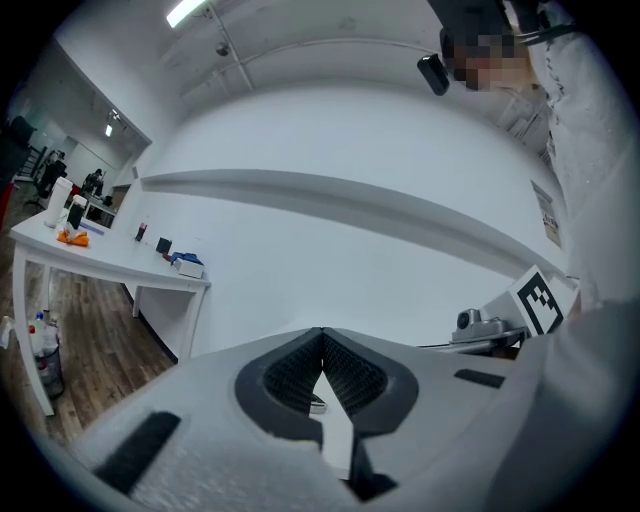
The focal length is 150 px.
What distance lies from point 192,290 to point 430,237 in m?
1.391

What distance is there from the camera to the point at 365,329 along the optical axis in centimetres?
65.9

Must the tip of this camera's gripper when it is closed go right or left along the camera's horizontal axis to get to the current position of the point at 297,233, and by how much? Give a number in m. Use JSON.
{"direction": "left", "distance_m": 0.134}

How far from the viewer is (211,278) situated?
2.722 ft

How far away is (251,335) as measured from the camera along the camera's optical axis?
710 millimetres

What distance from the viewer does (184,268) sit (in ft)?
2.240

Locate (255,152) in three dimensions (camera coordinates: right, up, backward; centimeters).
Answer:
(-43.3, 68.3, -85.6)

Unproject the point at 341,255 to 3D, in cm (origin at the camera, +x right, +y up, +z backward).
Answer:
(11.0, -0.7, -77.0)

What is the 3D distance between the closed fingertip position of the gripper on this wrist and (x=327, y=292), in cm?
63.4

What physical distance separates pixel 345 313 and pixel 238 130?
1.636 m

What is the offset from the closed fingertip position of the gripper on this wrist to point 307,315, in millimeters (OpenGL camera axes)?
(-70, -249, -599)

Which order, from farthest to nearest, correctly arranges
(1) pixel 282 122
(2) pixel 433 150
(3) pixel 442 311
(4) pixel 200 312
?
(1) pixel 282 122 > (4) pixel 200 312 > (2) pixel 433 150 > (3) pixel 442 311

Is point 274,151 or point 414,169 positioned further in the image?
point 274,151

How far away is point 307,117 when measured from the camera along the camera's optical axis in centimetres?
90.1

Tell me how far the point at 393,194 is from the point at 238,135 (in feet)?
4.222

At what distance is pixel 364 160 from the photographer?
70.7cm

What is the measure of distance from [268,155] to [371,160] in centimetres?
62.1

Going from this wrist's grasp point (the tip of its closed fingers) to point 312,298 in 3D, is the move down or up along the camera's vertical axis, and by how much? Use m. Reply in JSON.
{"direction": "down", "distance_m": 0.167}

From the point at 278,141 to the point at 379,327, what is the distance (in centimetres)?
125.6

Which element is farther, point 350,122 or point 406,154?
point 350,122

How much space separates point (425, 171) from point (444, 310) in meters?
0.737

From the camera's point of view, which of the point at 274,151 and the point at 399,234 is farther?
the point at 274,151

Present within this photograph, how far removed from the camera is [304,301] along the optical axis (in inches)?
28.68

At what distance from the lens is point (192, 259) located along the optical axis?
2.584 ft

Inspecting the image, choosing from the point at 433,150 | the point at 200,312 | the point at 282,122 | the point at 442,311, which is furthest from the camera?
the point at 282,122

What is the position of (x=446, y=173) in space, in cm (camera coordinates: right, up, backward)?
(69.8, 44.6, -62.9)

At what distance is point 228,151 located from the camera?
3.031 ft
